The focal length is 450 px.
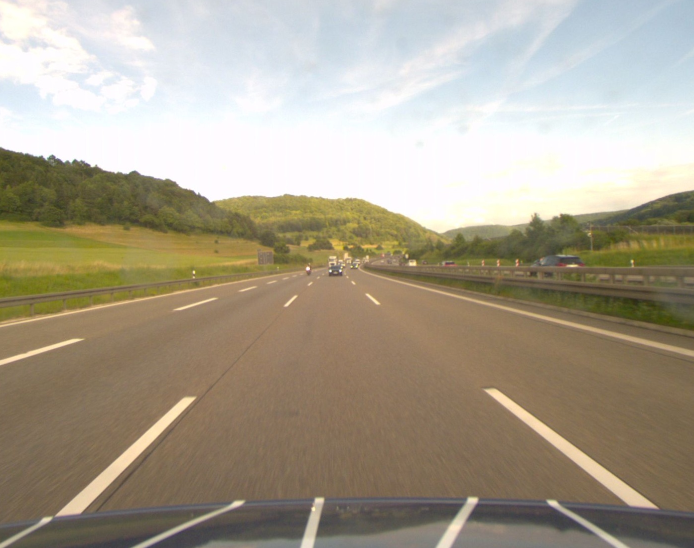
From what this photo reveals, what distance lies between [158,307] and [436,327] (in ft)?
41.1

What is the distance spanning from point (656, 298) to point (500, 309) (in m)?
4.97

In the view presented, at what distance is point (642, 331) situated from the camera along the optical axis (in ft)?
32.5

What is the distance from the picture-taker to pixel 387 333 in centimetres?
1053

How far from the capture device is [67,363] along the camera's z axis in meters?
7.94

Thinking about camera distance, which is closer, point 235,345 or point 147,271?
point 235,345

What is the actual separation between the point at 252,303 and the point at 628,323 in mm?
13715

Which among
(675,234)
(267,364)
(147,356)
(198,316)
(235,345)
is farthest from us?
(675,234)

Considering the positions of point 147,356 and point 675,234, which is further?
point 675,234

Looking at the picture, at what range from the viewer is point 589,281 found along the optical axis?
1417cm

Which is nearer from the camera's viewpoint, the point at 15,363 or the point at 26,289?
the point at 15,363

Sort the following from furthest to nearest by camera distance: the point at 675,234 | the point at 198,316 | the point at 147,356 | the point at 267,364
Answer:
the point at 675,234 → the point at 198,316 → the point at 147,356 → the point at 267,364

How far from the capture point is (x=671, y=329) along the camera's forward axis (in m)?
9.52

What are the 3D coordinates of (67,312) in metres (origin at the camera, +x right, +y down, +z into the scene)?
(-11.25, 1.51, 17.47)

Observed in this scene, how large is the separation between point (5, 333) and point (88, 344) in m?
4.21

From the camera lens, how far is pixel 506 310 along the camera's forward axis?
47.6 ft

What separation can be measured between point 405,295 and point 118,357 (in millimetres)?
15147

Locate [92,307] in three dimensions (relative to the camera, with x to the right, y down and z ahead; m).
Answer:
(-11.24, 1.46, 19.29)

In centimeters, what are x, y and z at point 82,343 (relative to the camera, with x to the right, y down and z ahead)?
(-604, 159, 995)

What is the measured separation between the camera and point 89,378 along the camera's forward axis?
269 inches

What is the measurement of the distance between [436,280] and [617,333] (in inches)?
809

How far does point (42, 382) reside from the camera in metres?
6.59

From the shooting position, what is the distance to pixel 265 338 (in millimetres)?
10301
